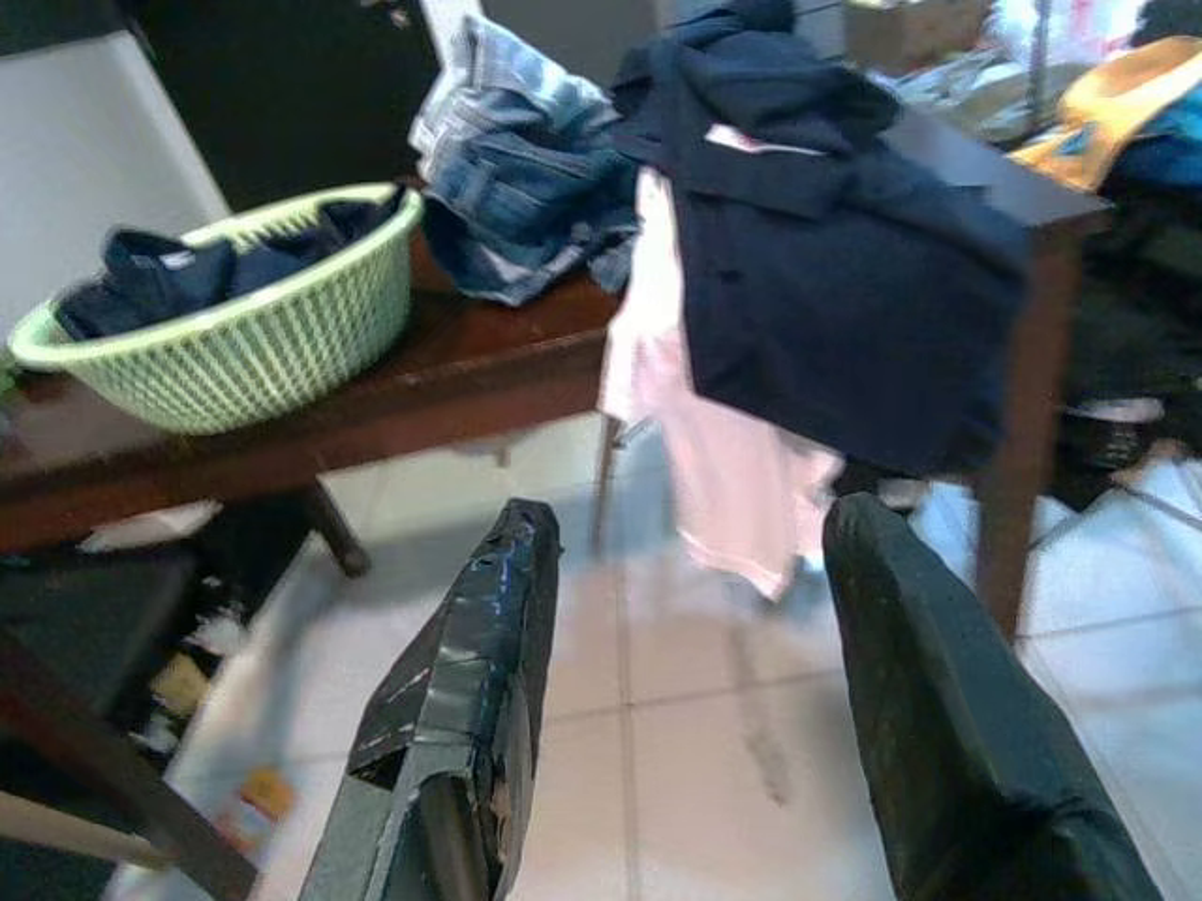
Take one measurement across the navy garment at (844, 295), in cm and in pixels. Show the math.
Real span ≈ 41.1 cm
Edges: (620, 71), (993, 444)
Span in the image = √((993 − 620)² + (444 − 71)²) = 528 px
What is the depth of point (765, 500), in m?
0.56
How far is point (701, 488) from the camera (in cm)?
56.2
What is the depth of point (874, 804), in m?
0.08
